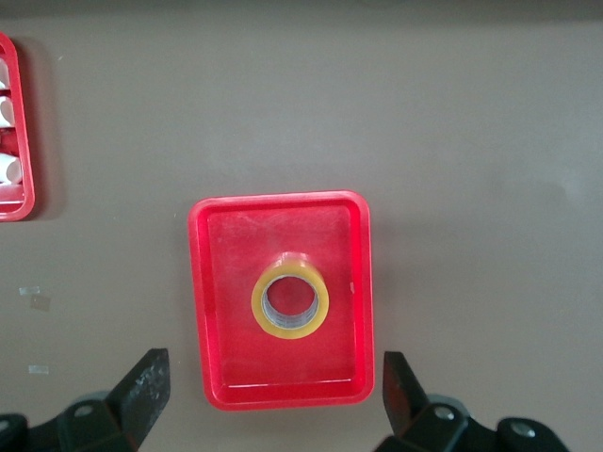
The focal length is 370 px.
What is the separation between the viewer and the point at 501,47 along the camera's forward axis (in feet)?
1.76

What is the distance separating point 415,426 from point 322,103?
50.4cm

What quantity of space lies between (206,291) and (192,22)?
40.0 centimetres

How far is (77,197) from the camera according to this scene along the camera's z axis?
0.56 meters

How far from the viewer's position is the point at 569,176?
0.56 meters

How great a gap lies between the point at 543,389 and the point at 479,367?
11.6 cm

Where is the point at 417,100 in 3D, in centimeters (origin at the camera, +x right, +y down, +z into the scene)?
(17.1, -19.1, 54.4)

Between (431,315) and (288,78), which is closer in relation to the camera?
(288,78)

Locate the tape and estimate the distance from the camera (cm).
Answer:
[290,298], 57.7 cm

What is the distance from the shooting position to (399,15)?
53.0 centimetres

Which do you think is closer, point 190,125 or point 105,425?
point 105,425

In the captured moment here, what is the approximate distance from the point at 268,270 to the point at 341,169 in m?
0.19

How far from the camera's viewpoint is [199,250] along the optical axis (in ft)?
1.77

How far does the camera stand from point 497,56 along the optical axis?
0.54 meters

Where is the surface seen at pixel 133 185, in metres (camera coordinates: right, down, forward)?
(-0.261, -0.064, 0.555)

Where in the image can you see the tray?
(227,245)

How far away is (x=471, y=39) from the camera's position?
53.5cm

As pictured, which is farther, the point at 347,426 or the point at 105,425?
the point at 347,426

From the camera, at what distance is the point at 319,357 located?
0.59m
